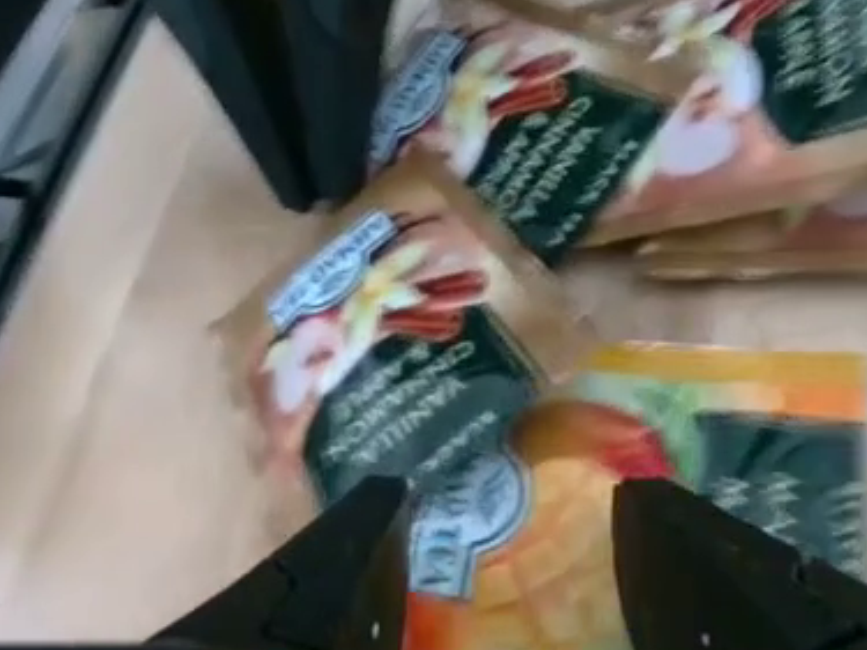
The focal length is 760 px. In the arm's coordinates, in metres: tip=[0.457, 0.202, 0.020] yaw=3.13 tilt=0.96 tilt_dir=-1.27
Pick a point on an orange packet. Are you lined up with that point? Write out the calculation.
Orange packet: at (567, 549)
Going straight down, the gripper lands at: (532, 511)
Error right in the image ≈ 0.005 m
Error up in the image ≈ -0.005 m
Image right, in the arm's axes = (cos(yaw), sin(yaw)) = (cos(3.13), sin(3.13)) = (-1.000, 0.012)
Image up, in the arm's axes = (-sin(yaw), cos(yaw)) = (-0.012, -1.000)
Move = error right × image right + error up × image up = 0.005 × (-1.000, 0.012) + (-0.005) × (-0.012, -1.000) = (-0.005, 0.005) m
New position = tip + move = (0.457, 0.202) + (-0.005, 0.005) = (0.452, 0.207) m
Length of the move = √((-0.005)² + 0.005²) = 0.007 m
Lined up (within 0.02 m)? 0.007 < 0.02, so yes
